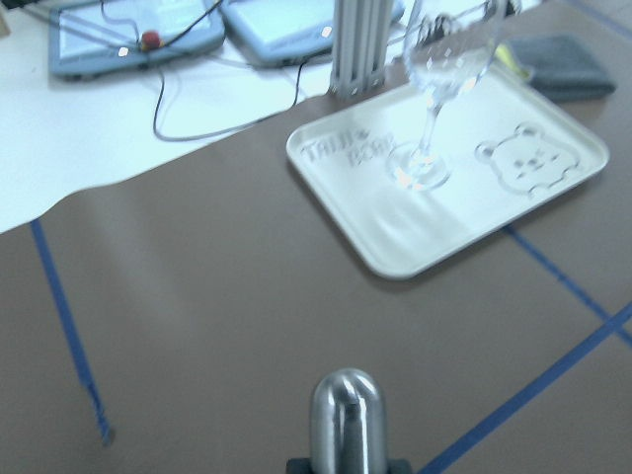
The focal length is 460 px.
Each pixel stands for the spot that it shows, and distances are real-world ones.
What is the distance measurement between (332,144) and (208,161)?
0.142 metres

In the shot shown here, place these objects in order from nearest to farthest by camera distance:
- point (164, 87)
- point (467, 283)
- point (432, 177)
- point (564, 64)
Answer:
point (467, 283)
point (432, 177)
point (564, 64)
point (164, 87)

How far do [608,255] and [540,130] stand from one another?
17.6 centimetres

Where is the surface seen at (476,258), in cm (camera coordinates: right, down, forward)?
(15.4, 1.8, 44.2)

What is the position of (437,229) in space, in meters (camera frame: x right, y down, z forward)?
(0.122, -0.010, 0.460)

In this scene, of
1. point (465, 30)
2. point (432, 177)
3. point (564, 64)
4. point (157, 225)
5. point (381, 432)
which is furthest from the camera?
point (564, 64)

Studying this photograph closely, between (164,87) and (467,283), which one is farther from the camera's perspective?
(164,87)

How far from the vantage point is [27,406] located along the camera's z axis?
0.362m

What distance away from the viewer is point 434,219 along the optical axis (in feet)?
1.534

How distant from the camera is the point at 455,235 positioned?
45.6cm

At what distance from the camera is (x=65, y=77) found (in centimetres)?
80.5

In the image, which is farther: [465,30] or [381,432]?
[465,30]

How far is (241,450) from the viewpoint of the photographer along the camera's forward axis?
0.342 metres

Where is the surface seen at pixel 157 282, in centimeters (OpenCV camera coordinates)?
(-14.8, 4.0, 42.7)

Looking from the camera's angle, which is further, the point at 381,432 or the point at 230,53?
the point at 230,53

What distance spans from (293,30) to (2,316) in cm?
64.0

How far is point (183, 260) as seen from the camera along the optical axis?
442mm

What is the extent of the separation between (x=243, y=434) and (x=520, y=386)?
223 mm

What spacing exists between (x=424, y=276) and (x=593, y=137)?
0.963ft

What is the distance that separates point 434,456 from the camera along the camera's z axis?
0.340 m

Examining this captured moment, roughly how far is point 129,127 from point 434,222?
1.683 feet

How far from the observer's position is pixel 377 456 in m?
0.147

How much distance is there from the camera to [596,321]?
0.403 meters
